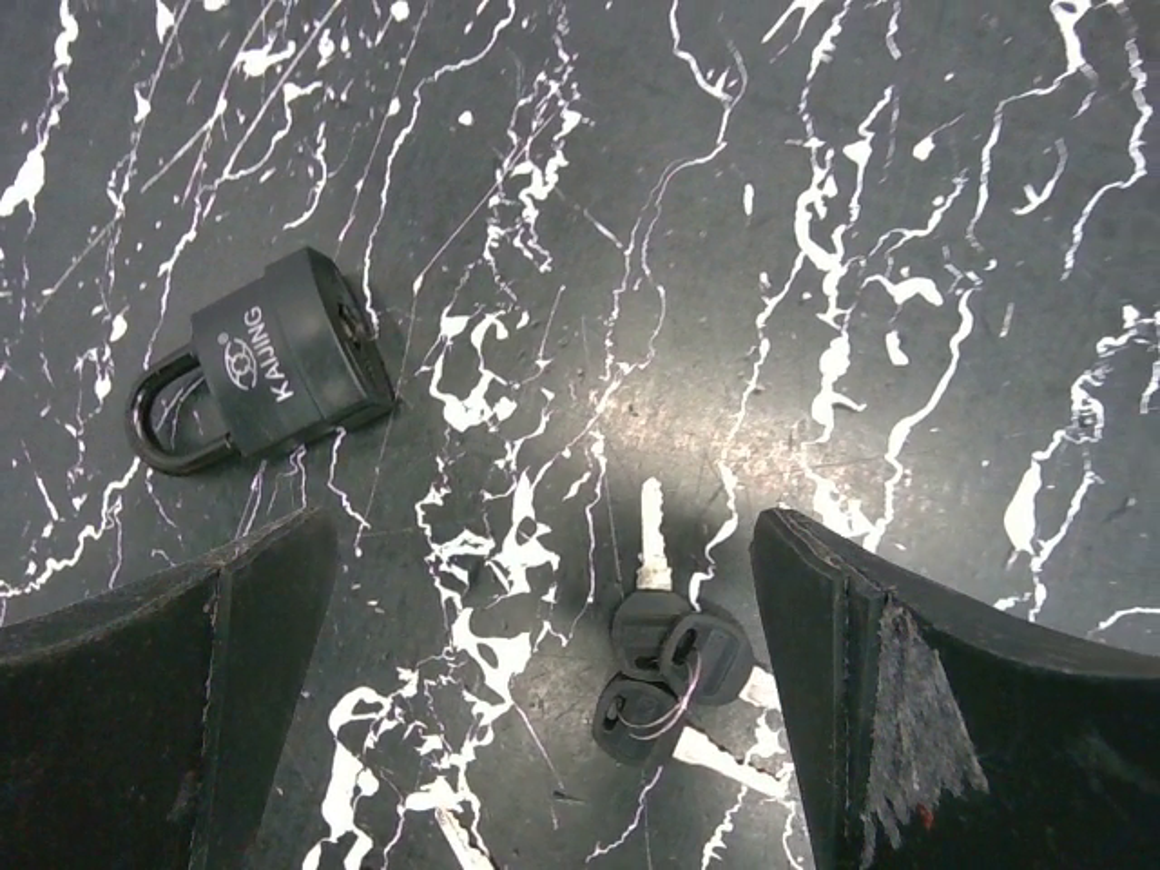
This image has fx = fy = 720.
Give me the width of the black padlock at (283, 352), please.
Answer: Around 0.052 m, I'd say.
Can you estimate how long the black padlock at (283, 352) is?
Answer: Around 0.088 m long.
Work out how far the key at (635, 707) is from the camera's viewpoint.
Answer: About 0.225 m from the camera.
